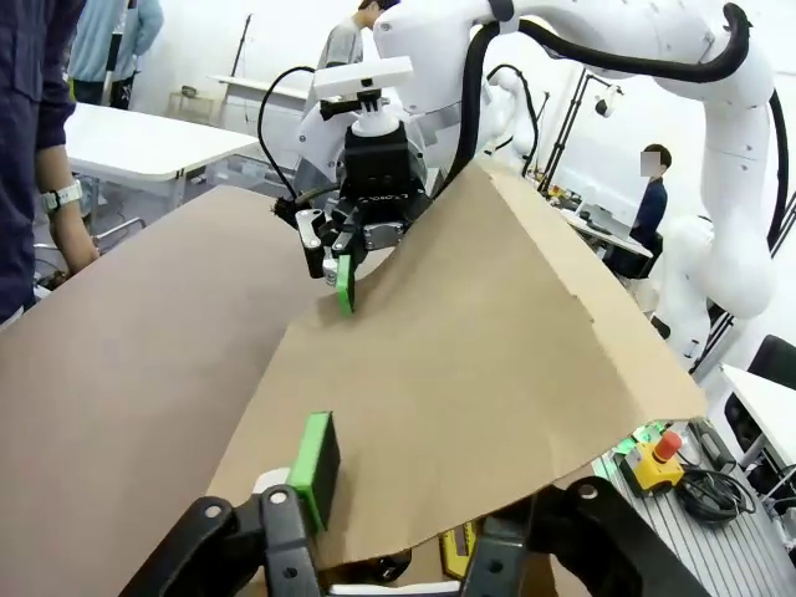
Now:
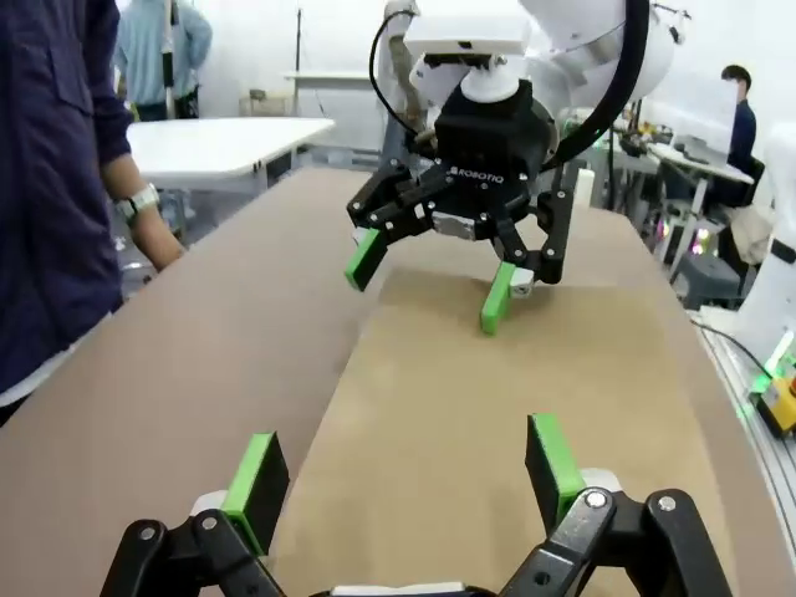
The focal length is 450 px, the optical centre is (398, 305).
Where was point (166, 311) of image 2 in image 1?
[80, 310]
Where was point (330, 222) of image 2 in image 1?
[239, 245]
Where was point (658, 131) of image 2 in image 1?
[567, 196]
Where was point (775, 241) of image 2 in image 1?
[654, 316]
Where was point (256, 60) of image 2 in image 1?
[195, 57]
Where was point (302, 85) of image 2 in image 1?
[234, 91]
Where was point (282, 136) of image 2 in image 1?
[206, 147]
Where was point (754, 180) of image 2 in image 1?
[653, 255]
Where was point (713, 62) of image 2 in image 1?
[635, 139]
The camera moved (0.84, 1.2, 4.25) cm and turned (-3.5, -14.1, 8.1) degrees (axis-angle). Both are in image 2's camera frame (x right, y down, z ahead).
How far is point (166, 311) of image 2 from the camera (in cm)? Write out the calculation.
Same point in image 1: (80, 310)
Lens distortion: too large to triangulate
Depth by eye ≈ 38.6 cm
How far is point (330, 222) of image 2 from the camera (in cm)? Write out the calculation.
Same point in image 1: (239, 245)
Lens distortion: too large to triangulate
Depth by eye ≈ 58.1 cm
